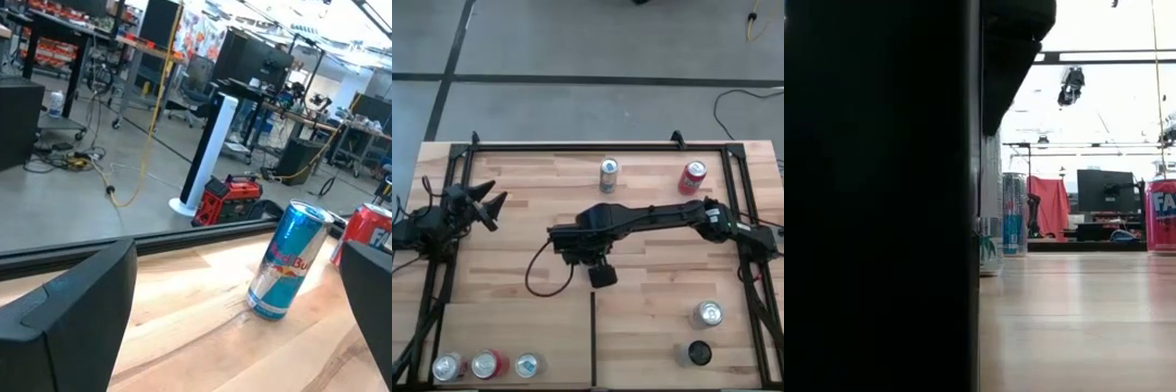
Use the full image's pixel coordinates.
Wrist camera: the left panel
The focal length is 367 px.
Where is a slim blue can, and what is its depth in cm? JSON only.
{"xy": [287, 260], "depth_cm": 39.2}
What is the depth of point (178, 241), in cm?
50.0
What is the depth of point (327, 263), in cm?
62.6
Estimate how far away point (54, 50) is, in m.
3.575
